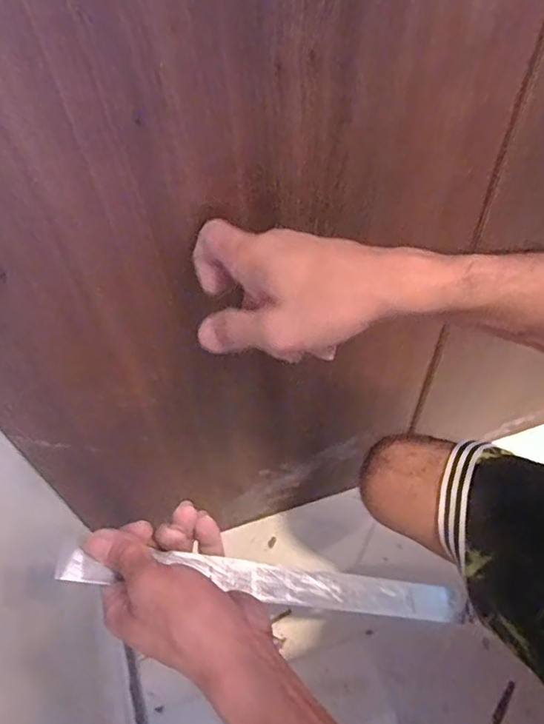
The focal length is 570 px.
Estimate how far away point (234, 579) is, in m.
0.425
